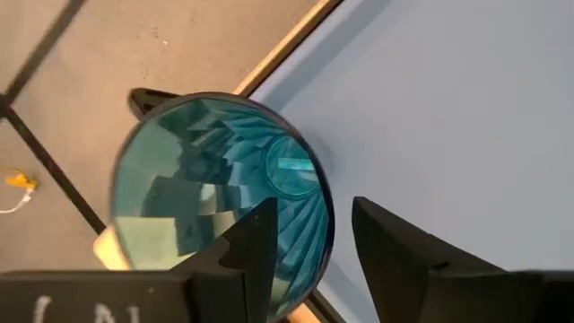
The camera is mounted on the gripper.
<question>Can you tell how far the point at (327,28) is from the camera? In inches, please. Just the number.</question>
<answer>8.7</answer>
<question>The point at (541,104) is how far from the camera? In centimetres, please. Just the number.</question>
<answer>20.1</answer>
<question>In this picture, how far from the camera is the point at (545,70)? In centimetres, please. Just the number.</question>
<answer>19.8</answer>
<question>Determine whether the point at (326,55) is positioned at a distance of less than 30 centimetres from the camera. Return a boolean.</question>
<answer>true</answer>
